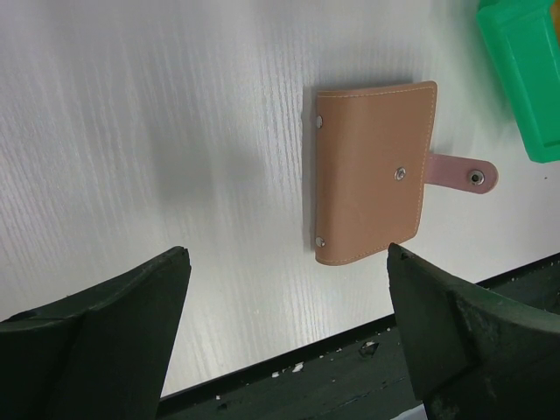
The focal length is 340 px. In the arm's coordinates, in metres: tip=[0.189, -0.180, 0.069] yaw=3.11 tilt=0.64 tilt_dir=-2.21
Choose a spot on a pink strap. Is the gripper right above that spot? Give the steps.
Pink strap: at (471, 175)
Going straight down, the gripper lands at: (249, 211)
Gap right in the image ≈ 0.133 m
Gap up in the image ≈ 0.015 m
Image right, in the arm's axes = (cos(yaw), sin(yaw)) = (cos(3.11), sin(3.11)) = (-1.000, 0.032)
Image up, in the arm's axes = (-sin(yaw), cos(yaw)) = (-0.032, -1.000)
Move = gap right × image right + gap up × image up = 0.133 × (-1.000, 0.032) + 0.015 × (-0.032, -1.000) = (-0.133, -0.011) m
New position = tip + move = (0.189, -0.180) + (-0.133, -0.011) = (0.056, -0.191) m
Distance to move = √((-0.133)² + (-0.011)²) = 0.133 m
Lined up (within 0.02 m)? 0.133 ≥ 0.02, so no
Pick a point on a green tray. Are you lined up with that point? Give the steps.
Green tray: at (516, 26)
Going straight down, the gripper lands at: (249, 211)
Gap right in the image ≈ 0.140 m
Gap up in the image ≈ 0.097 m
Image right, in the arm's axes = (cos(yaw), sin(yaw)) = (cos(3.11), sin(3.11)) = (-1.000, 0.032)
Image up, in the arm's axes = (-sin(yaw), cos(yaw)) = (-0.032, -1.000)
Move = gap right × image right + gap up × image up = 0.140 × (-1.000, 0.032) + 0.097 × (-0.032, -1.000) = (-0.143, -0.093) m
New position = tip + move = (0.189, -0.180) + (-0.143, -0.093) = (0.046, -0.273) m
Distance to move = √((-0.143)² + (-0.093)²) = 0.171 m
Lined up (within 0.02 m)? 0.171 ≥ 0.02, so no
